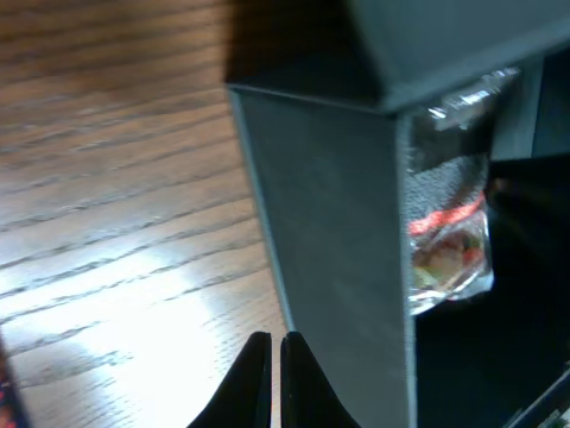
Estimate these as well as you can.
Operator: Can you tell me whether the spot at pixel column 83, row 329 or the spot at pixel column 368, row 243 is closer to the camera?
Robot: That's the spot at pixel column 368, row 243.
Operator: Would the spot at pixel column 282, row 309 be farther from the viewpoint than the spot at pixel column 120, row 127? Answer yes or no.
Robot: yes
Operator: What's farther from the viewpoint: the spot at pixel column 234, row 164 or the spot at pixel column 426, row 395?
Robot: The spot at pixel column 426, row 395 is further.
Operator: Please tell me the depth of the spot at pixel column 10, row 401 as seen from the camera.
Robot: About 0.130 m.
